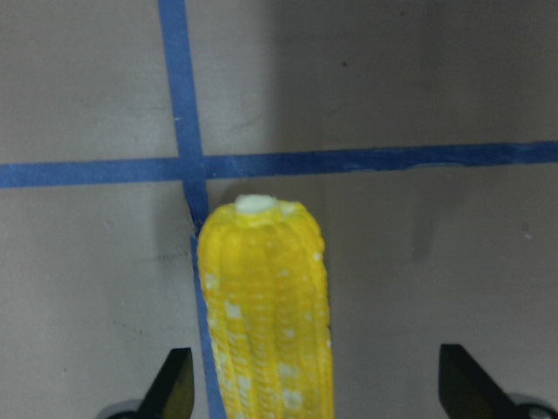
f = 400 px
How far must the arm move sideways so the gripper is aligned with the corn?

left 1.7 centimeters

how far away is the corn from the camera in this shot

approximately 14.0 centimeters

